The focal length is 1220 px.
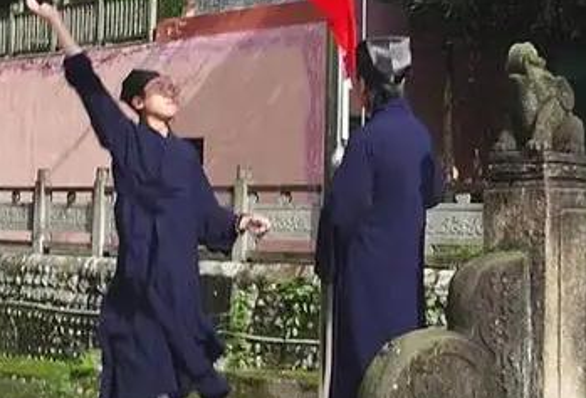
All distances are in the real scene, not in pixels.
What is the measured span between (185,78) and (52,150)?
3.57 meters

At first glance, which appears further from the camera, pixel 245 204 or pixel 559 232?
pixel 245 204

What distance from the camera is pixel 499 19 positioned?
1562 cm

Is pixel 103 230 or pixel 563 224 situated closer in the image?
pixel 563 224

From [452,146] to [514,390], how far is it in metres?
13.4

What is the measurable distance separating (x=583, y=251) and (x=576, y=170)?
322 millimetres

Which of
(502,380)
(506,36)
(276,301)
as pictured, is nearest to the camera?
(502,380)

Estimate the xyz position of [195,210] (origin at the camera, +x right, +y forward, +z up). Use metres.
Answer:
(-0.38, 4.80, -0.05)

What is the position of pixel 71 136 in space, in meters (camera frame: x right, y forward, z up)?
(-3.71, 20.52, 1.04)

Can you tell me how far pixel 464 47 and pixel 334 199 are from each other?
43.6 feet

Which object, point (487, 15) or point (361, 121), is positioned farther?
point (487, 15)

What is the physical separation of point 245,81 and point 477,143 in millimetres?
3538

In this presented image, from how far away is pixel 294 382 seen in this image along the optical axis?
6.78 metres

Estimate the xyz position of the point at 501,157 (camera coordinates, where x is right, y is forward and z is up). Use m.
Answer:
(0.74, 4.34, 0.15)

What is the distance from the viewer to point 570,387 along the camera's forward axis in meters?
4.40

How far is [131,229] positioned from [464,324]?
1332mm

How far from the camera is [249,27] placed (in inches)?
692

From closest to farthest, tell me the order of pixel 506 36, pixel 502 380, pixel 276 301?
pixel 502 380 < pixel 276 301 < pixel 506 36

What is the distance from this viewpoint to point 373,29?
56.0ft

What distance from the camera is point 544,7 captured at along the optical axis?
1430 centimetres

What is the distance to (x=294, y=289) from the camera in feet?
44.0

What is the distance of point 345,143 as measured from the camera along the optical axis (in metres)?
4.93

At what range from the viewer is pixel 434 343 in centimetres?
397
